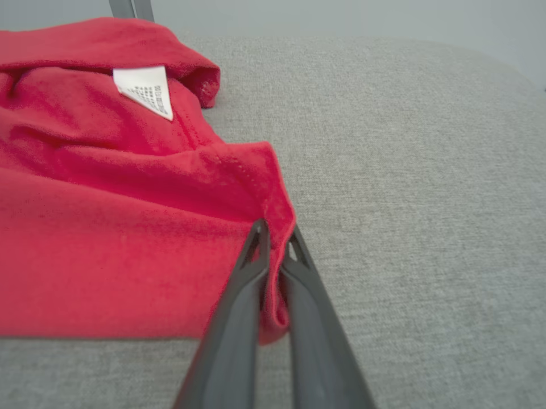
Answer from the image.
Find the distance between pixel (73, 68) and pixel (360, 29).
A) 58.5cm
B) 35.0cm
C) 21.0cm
A) 58.5cm

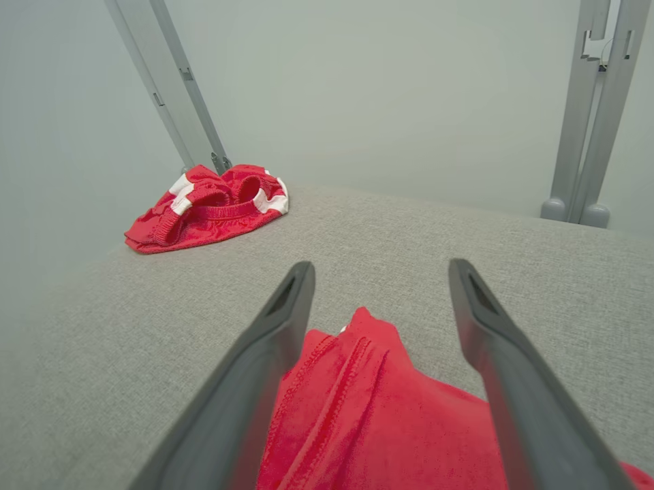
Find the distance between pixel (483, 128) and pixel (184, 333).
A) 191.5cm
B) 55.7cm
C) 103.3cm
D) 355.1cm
B) 55.7cm

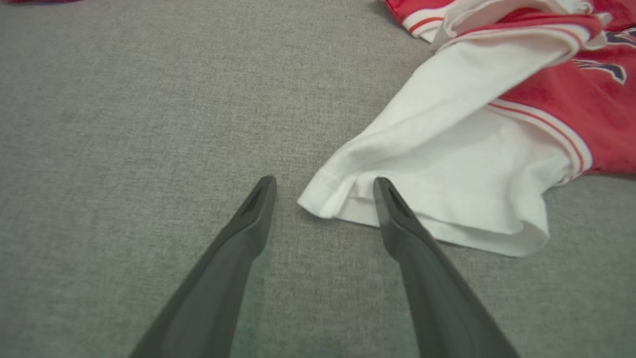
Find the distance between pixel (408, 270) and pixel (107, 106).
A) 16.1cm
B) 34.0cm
A) 16.1cm

